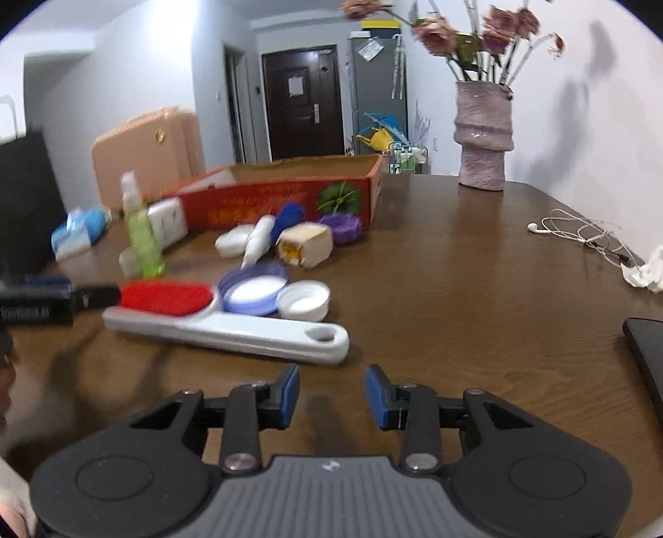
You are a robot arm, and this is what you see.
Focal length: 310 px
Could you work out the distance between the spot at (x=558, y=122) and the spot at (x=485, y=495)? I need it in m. 0.788 meters.
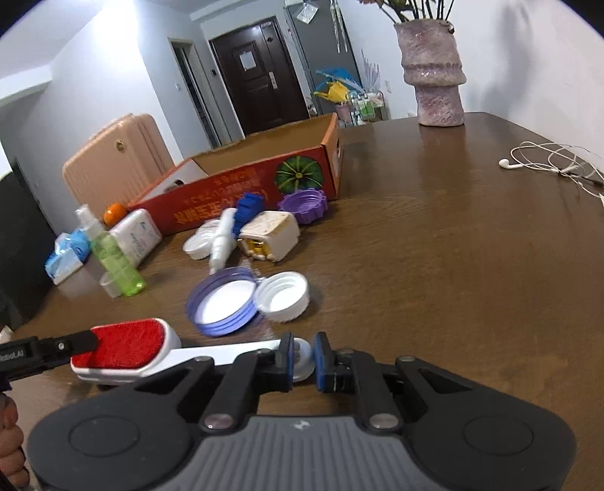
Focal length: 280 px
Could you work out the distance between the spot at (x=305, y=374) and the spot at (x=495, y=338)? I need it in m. 0.122 meters.
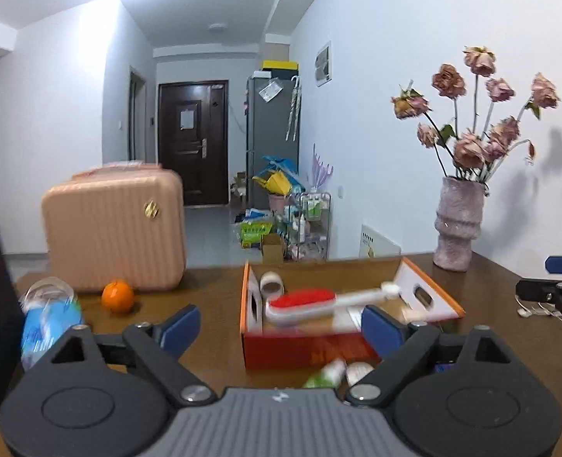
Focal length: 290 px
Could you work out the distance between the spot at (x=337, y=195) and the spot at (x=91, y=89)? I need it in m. 2.429 meters.
